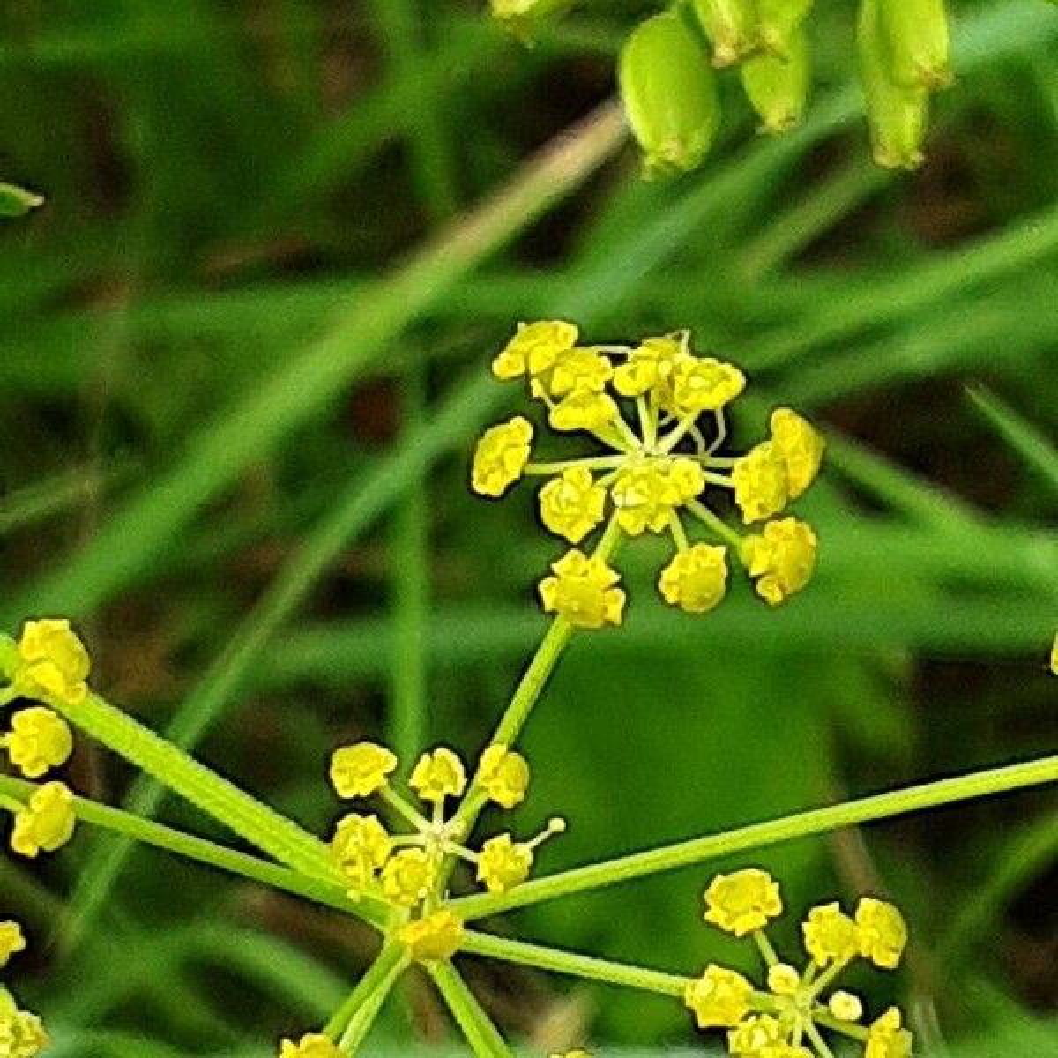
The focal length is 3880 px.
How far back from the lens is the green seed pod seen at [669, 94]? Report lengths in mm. 156 millimeters.
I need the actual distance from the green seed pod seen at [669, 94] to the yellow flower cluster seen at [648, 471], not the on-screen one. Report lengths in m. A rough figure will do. 0.02 meters.
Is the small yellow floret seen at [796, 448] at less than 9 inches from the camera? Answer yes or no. Yes.
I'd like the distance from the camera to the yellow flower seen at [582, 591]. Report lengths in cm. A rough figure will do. 14 centimeters.
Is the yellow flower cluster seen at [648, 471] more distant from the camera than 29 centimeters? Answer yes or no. No.
